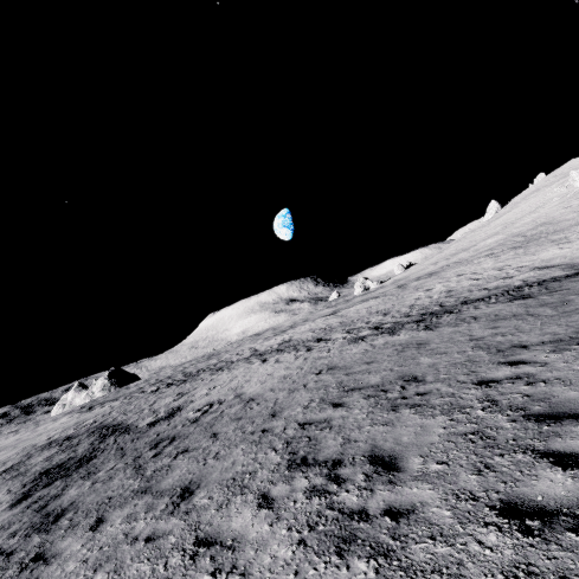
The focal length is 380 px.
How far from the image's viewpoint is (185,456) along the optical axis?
10.3 meters

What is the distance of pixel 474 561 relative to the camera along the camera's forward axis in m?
3.51

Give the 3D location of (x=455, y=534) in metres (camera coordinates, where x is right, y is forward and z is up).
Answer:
(1.65, 3.93, -2.45)

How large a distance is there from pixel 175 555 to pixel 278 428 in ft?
14.9

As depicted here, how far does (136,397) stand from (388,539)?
39.6 meters

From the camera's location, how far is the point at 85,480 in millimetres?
11788

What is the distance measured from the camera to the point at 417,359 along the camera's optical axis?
11.6 m

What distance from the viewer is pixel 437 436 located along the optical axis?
617 cm

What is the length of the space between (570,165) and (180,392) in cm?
7191

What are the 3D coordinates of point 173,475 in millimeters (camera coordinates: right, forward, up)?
(-2777, 9085, -4422)

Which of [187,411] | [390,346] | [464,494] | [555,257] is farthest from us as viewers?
[555,257]

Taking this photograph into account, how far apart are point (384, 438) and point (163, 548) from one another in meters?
3.91

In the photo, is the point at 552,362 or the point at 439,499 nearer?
the point at 439,499

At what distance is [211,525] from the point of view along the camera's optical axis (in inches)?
235

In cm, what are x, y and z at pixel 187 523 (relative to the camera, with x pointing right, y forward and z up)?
(-168, 630, -384)

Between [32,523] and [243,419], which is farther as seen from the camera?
[243,419]

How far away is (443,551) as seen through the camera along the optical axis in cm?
377

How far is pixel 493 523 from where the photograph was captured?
3.88 meters

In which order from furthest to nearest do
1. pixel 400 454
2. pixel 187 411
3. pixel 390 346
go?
pixel 187 411
pixel 390 346
pixel 400 454

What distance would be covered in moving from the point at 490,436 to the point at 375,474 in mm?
1725

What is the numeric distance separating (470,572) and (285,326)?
71.9 m

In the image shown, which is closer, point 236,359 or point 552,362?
point 552,362

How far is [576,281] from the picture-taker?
48.0ft
